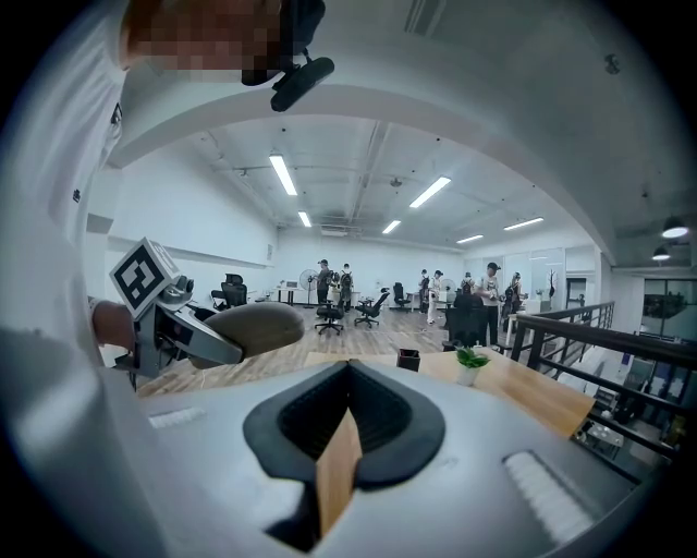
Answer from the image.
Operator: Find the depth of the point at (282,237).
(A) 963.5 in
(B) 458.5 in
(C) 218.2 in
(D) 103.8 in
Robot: (C)
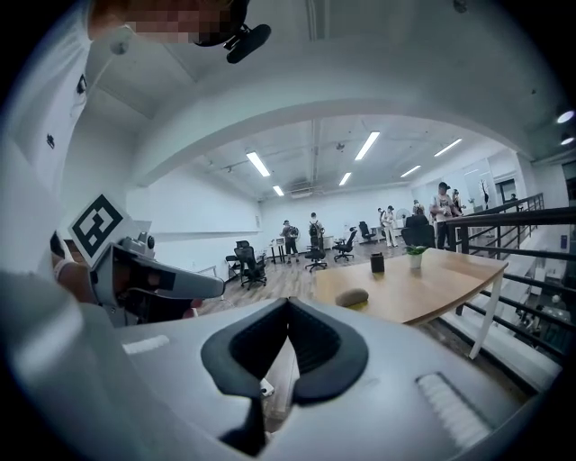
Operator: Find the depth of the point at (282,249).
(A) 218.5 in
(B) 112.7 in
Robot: (A)
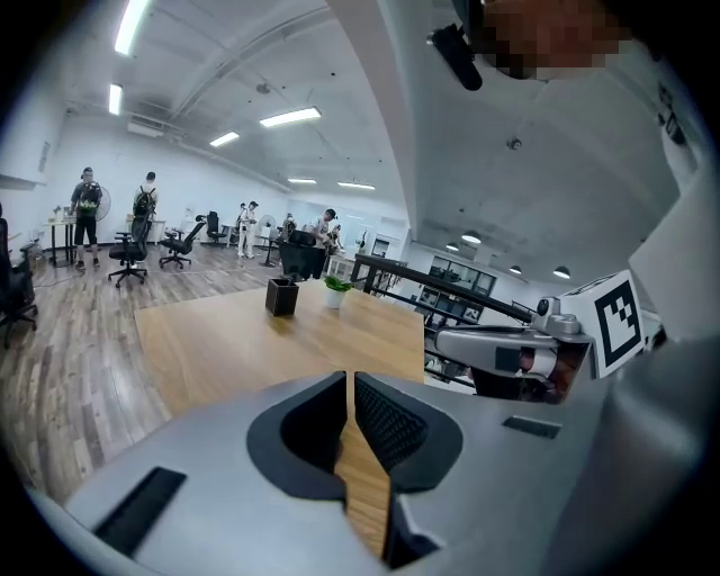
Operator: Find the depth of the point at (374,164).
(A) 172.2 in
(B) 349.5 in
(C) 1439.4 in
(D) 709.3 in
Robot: (A)
